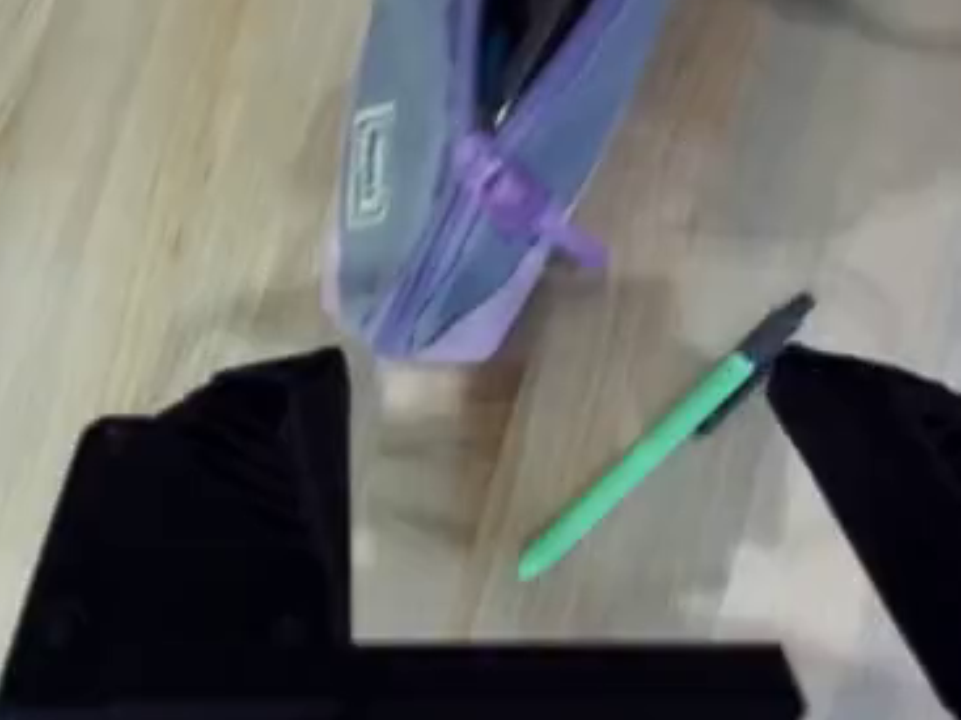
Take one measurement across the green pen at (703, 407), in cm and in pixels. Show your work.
Real size ≈ 14.7 cm
Opposite edges: (523, 580), (814, 301)
Size in the image = sqrt((814 - 523)^2 + (580 - 301)^2) = 403 px
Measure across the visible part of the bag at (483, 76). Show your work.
Real size ≈ 8.3 cm
Opposite edges: (364, 46), (621, 111)
Size in the image = sqrt((621 - 364)^2 + (111 - 46)^2) = 265 px
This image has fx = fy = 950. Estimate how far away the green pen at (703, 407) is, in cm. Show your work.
Depth = focal length * real size / size in the image = 950 * 14.7 / 403 = 34.7 cm
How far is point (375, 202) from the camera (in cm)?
30.7
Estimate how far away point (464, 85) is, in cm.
27.4
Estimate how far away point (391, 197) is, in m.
0.300
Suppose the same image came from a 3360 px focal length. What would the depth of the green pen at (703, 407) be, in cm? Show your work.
Depth = focal length * real size / size in the image = 3360 * 14.7 / 403 = 122.6 cm
